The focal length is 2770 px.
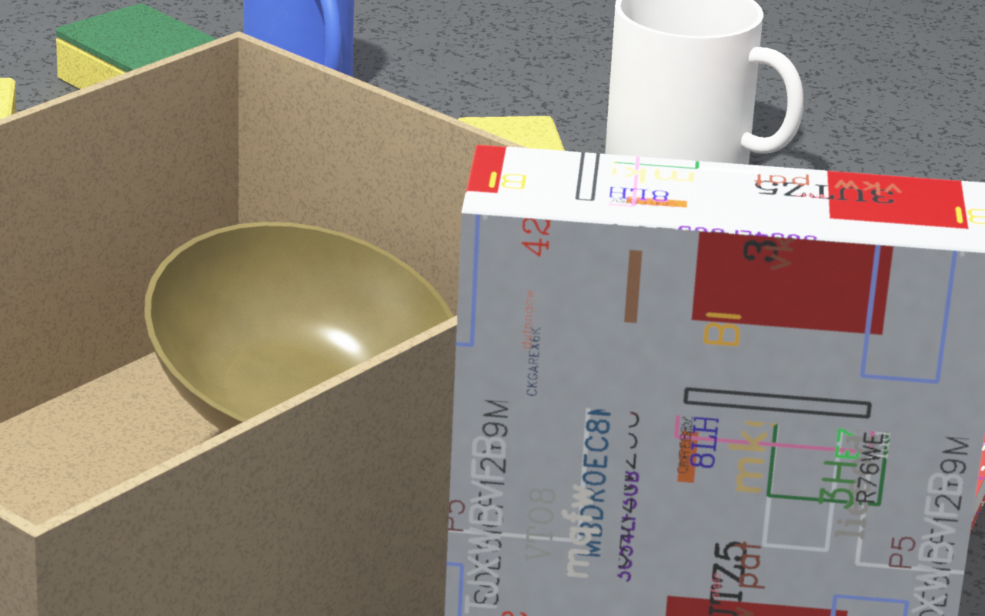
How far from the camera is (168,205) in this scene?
4.851ft

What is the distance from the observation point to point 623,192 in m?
1.03

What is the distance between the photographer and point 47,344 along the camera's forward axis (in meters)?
1.44

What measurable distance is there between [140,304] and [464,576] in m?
0.45

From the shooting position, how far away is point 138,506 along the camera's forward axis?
108.2 centimetres

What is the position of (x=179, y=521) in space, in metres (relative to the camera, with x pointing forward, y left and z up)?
(1.105, 0.125, -0.085)

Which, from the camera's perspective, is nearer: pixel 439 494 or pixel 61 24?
pixel 439 494

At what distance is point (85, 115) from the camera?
1408 mm

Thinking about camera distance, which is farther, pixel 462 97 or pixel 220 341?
pixel 462 97

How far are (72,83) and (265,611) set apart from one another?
0.73m

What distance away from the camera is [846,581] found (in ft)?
3.52

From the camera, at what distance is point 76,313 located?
145.3 centimetres

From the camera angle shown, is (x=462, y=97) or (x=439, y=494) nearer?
(x=439, y=494)

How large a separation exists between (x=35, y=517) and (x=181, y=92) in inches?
9.62

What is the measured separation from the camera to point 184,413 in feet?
4.77

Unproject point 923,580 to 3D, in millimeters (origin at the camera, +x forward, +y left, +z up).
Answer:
(1068, -166, -105)
